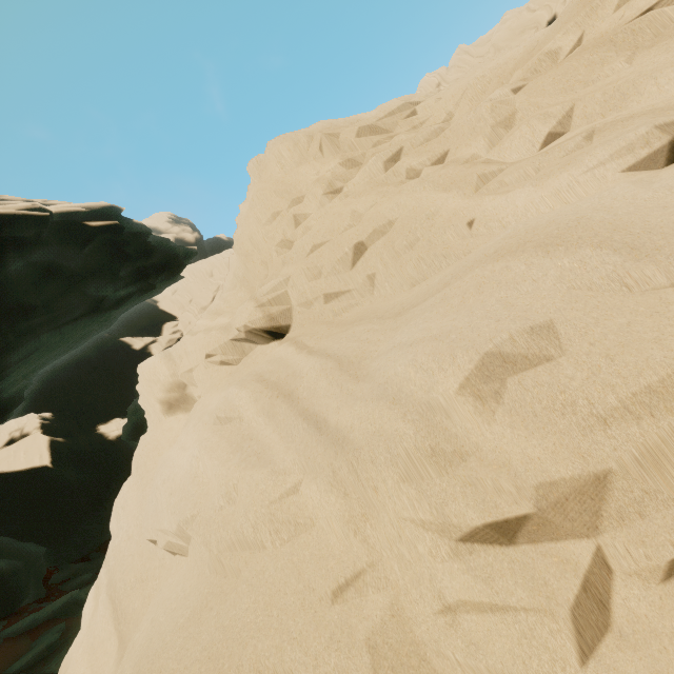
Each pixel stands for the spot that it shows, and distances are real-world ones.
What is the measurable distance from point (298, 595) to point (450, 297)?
209cm

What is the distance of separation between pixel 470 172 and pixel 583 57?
1.39m

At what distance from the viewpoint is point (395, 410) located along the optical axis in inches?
78.4

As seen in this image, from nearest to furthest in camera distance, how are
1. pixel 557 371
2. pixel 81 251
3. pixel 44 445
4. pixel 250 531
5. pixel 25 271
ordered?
1. pixel 557 371
2. pixel 250 531
3. pixel 25 271
4. pixel 81 251
5. pixel 44 445

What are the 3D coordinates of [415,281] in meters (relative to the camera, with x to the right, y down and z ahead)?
(0.76, -0.54, 3.27)

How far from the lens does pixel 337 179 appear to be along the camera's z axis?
4711 millimetres

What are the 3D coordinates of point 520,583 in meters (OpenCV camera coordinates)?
(0.87, 1.17, 1.60)

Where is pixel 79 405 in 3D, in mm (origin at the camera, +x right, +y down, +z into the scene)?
(-33165, 8885, 43406)

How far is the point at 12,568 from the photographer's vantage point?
18047mm

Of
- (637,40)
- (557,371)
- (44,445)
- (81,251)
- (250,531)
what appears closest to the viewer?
(557,371)

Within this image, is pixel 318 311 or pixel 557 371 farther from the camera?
pixel 318 311

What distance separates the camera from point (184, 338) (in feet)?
18.4

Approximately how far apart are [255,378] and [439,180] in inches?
109

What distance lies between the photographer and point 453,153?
3.81 m

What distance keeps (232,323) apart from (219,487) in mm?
2376

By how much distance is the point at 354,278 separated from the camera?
3.75 meters

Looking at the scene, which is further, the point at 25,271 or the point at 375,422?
the point at 25,271

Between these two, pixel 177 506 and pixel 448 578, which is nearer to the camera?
pixel 448 578

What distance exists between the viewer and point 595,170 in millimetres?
2418

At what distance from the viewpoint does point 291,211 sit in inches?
200

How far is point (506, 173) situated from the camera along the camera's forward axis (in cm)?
306

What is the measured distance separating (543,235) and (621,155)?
3.31ft

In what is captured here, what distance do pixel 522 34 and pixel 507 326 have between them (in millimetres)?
55260
